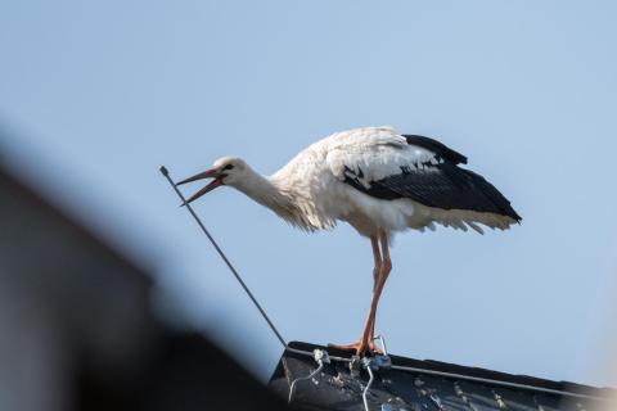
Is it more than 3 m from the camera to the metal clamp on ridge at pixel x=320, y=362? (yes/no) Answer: yes
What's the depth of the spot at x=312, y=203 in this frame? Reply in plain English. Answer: Close to 6.05 m.
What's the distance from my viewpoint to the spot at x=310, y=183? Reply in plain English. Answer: About 6.05 m.
